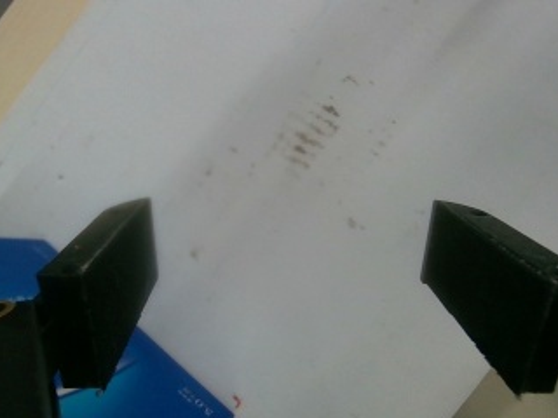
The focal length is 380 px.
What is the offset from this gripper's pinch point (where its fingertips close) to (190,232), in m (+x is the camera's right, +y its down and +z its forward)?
(-0.083, 0.014, 0.230)

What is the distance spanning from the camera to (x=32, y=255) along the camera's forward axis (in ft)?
1.021

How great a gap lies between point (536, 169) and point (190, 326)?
32.7 centimetres

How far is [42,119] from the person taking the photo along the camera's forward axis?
36.2cm

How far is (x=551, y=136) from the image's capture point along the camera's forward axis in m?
0.334

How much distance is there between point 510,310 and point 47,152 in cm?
40.1

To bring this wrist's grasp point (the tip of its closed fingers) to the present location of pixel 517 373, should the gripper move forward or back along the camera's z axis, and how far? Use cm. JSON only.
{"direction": "back", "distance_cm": 3.8}

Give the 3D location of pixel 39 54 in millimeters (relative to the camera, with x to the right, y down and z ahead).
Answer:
(-249, -160, 373)

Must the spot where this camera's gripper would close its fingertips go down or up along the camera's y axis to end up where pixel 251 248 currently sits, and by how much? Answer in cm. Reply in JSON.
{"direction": "down", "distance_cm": 2.8}

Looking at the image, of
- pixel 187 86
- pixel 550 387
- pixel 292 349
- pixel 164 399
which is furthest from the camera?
pixel 187 86

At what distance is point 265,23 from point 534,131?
254mm

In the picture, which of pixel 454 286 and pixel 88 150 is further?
pixel 88 150

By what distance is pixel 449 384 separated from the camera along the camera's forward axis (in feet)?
1.061

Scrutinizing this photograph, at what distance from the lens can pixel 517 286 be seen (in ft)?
0.245

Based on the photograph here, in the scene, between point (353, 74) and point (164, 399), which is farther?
point (353, 74)

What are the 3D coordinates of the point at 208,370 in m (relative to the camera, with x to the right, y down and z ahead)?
(-0.064, 0.144, 0.333)

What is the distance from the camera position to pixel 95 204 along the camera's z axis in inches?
13.85

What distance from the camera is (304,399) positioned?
12.90 inches

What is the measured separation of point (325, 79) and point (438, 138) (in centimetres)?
11.2

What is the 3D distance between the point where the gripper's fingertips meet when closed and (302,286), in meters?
0.230

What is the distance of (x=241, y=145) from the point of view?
0.347m

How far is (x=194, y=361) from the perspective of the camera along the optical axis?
1.099ft

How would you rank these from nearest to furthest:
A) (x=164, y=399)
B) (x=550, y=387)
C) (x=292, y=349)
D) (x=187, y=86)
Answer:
(x=550, y=387)
(x=164, y=399)
(x=292, y=349)
(x=187, y=86)

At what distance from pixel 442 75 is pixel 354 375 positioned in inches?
10.70

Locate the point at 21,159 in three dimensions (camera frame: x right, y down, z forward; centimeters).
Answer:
(-25.8, -5.0, 36.1)

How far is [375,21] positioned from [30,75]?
34.7 cm

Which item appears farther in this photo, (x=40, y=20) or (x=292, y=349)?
(x=40, y=20)
